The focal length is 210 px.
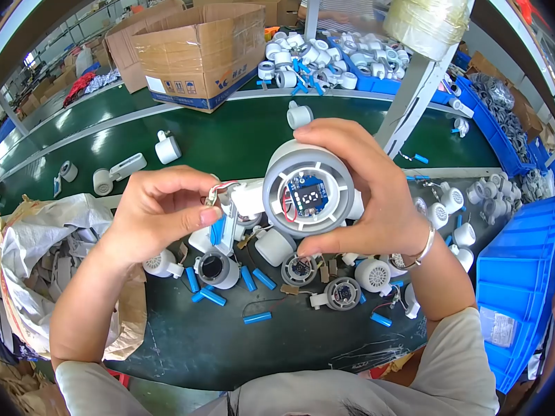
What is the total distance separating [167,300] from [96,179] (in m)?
0.373

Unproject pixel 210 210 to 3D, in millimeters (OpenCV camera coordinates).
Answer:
(-51, 2, 158)

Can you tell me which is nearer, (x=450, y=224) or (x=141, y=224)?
(x=141, y=224)

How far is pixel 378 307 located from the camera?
352 mm

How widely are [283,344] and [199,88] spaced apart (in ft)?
2.077

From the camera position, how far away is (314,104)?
0.671m

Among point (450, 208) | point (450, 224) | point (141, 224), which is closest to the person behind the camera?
point (141, 224)

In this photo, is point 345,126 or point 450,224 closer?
point 345,126

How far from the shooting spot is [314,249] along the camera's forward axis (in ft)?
0.454

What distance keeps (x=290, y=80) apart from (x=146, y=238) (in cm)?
65.4

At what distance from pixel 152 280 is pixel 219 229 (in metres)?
0.267

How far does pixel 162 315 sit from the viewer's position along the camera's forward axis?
342 mm

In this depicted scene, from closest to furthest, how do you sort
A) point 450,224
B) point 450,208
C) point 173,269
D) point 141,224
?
point 141,224
point 173,269
point 450,208
point 450,224

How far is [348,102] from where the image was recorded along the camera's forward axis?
0.717 m

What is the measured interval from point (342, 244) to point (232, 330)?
30.9 cm

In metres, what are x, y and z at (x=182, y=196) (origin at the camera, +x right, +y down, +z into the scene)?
(-0.090, -0.010, 0.188)

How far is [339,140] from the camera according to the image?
0.410 ft

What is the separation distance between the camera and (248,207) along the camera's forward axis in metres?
0.162

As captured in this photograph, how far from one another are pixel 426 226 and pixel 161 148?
0.536m

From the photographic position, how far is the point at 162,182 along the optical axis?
14.4 centimetres

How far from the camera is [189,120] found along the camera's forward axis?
638 mm

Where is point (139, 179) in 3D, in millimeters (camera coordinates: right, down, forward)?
(-106, -22, 139)
